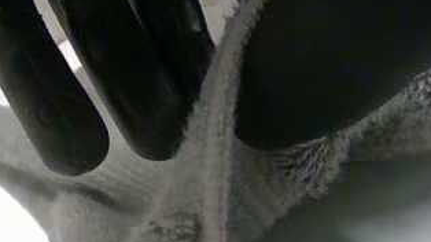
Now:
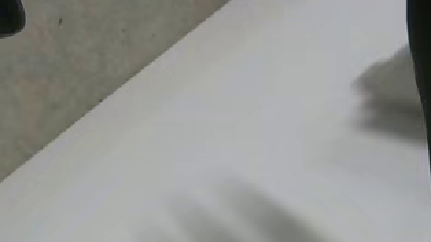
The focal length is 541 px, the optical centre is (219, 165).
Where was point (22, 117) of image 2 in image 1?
out of view
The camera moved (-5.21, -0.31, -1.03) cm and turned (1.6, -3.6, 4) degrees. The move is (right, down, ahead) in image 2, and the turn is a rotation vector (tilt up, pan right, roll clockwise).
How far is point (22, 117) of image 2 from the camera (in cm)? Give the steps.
Match in image 1: out of view, so can't triangulate
Depth ≈ 61.6 cm
